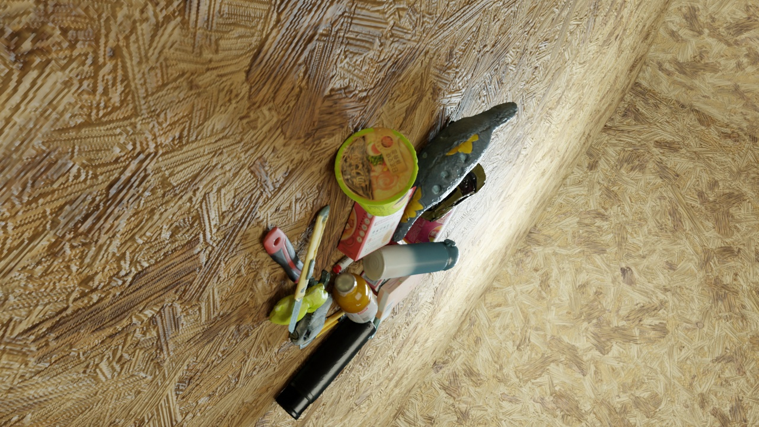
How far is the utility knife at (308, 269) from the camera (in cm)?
80.8
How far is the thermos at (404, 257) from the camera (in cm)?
106.9
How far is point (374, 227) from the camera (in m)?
0.90
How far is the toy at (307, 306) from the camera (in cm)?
85.7
